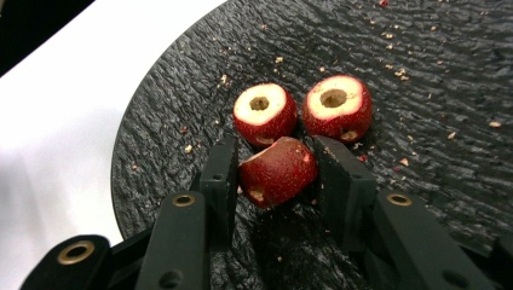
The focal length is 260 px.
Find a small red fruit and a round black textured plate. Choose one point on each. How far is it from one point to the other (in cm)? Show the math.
Small red fruit: at (264, 108), depth ≈ 13.2 cm
Round black textured plate: at (426, 50), depth ≈ 12.1 cm
Offset across the image ≈ 7.9 cm
Depth offset = 13.2 - 12.1 = 1.1 cm
Distance = √(offset across the image² + depth offset²) = √(7.9² + 1.1²) = 8.0 cm
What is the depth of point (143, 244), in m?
0.065
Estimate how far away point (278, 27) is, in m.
0.173
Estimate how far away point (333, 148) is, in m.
0.087
